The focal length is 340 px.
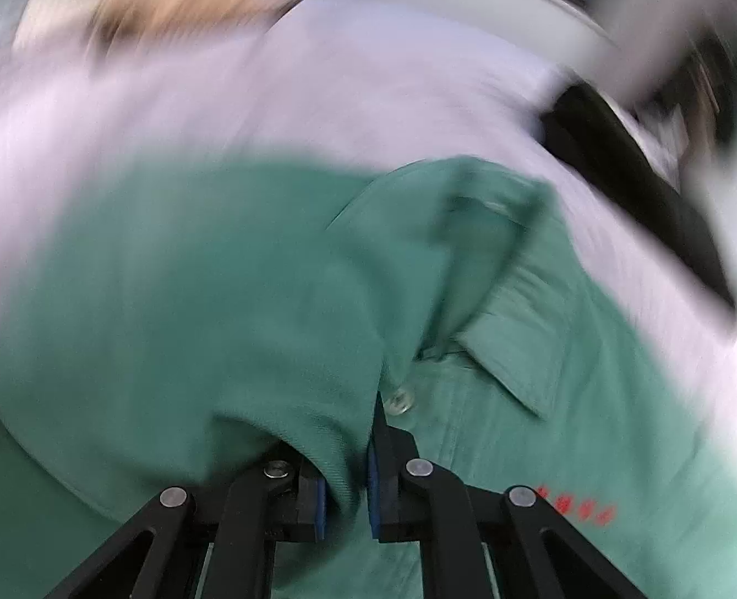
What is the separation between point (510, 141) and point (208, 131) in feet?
1.01

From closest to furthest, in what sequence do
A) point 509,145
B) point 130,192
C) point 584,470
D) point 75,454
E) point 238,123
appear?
point 75,454
point 584,470
point 130,192
point 238,123
point 509,145

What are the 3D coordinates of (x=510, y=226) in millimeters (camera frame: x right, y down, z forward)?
(100, -52, 221)

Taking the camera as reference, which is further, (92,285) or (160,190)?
(160,190)

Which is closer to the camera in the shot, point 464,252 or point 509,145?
point 464,252

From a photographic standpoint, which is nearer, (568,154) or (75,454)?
(75,454)

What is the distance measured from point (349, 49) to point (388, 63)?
0.233 feet

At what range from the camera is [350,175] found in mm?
229

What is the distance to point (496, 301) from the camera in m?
0.19

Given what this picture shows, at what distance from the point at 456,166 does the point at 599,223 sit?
0.600 feet

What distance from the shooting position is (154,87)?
29.8 centimetres

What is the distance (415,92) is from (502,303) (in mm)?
306

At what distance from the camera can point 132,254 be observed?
171 mm

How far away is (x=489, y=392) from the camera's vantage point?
16.6 centimetres

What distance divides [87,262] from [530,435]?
0.28m

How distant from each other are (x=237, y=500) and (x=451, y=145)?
0.32 meters

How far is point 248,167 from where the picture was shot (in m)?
0.22

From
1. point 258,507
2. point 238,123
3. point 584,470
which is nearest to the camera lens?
point 258,507

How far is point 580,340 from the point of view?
0.643 feet

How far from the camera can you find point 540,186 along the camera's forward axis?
0.23 m

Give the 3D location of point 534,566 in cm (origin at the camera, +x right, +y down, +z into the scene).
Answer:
(3.3, 5.0, 4.4)

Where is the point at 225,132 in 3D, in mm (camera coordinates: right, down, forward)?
(-121, -146, 249)

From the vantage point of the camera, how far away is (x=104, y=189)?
193 millimetres
